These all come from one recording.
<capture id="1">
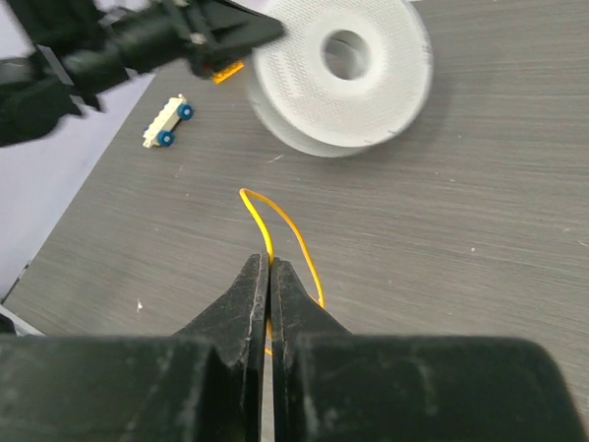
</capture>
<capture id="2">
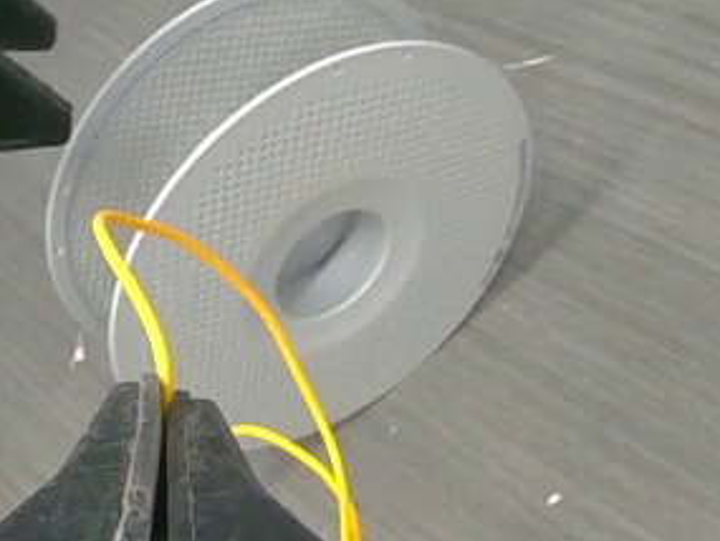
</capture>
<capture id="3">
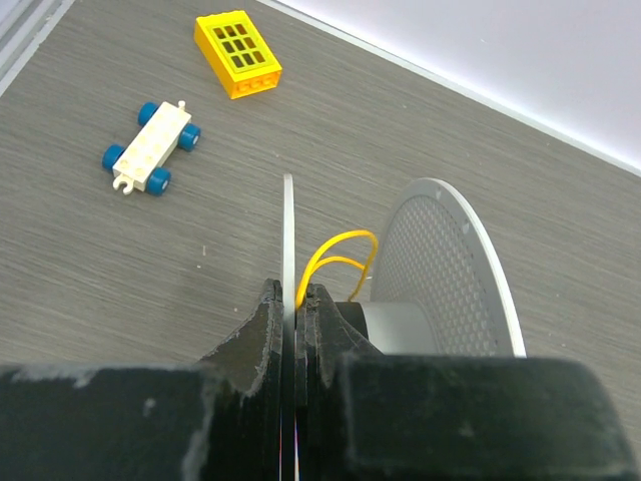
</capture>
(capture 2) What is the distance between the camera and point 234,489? 102 mm
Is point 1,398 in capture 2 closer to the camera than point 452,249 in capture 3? nope
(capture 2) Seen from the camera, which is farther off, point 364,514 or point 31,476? point 31,476
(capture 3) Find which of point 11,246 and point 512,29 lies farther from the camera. point 512,29
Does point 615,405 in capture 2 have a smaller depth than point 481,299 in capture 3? nope
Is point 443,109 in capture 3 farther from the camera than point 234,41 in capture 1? yep
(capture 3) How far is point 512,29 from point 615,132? 258 mm
